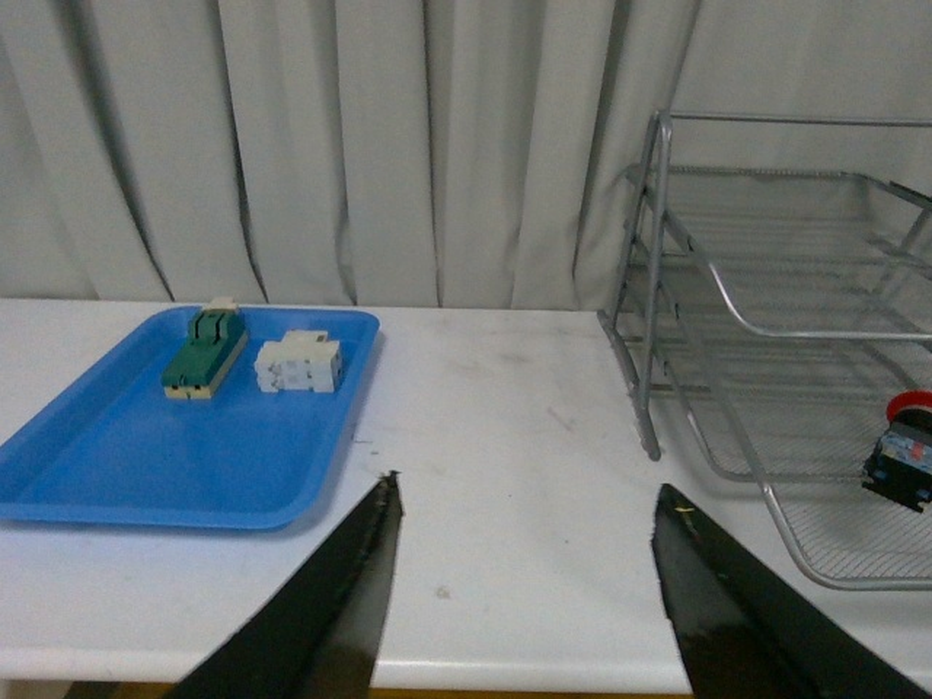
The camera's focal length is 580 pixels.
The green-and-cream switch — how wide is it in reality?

5 cm

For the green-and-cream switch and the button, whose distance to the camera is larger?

The green-and-cream switch

